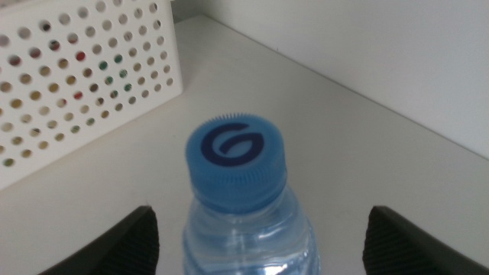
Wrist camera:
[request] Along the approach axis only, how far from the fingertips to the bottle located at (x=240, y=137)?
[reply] That'd be 235mm.
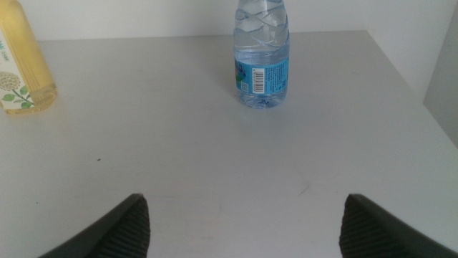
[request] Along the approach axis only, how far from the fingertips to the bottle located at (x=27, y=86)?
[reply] That'd be 300mm.
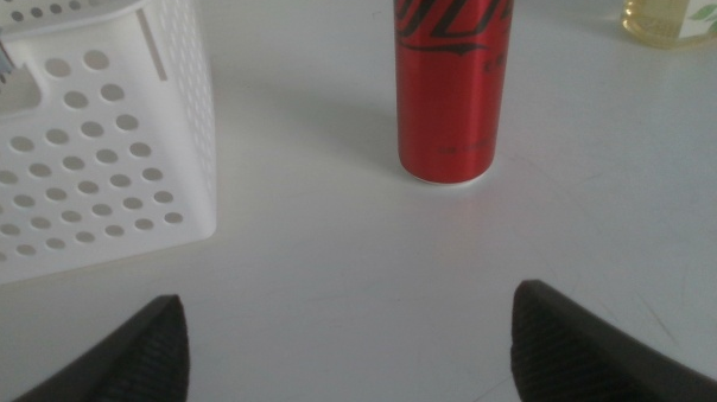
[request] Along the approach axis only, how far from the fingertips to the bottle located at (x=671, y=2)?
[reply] That'd be 290mm.
